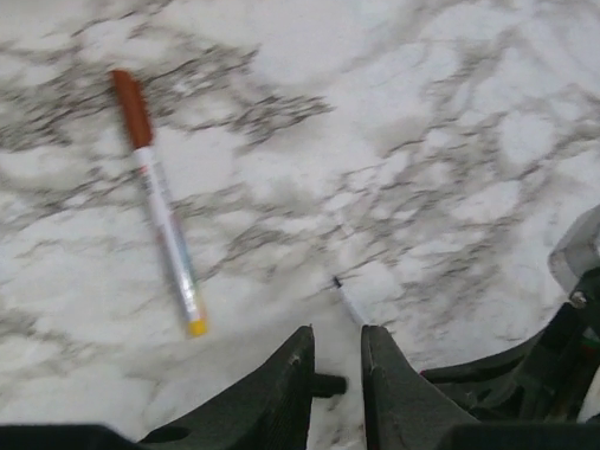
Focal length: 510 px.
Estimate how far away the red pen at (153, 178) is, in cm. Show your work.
Real span ≈ 14.0 cm
Edge pixels: (122, 70), (198, 335)
Span in the image = sqrt((198 - 122)^2 + (335 - 70)^2) = 276 px
Distance = focal length * real span / span in the image = 510 * 14.0 / 276 = 25.9 cm
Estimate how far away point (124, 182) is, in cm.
26.2
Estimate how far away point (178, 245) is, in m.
0.26
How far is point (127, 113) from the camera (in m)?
0.26
